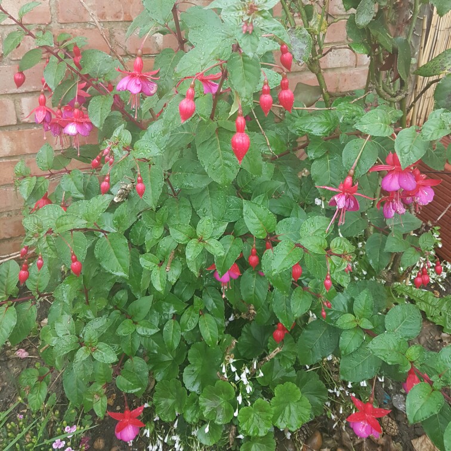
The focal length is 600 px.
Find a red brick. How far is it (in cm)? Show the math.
Location: (89, 35)
Opposite edges: (52, 30), (109, 48)
Apparent span = sqrt((109 - 52)**2 + (48 - 30)**2) = 60 px
Real span ~ 15.5 cm
Distance from the camera = focal length * real span / apparent span = 600 * 15.5 / 60 = 155.0 cm
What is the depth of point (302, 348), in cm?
133.7
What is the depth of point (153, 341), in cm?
134.8
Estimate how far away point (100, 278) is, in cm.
131.8
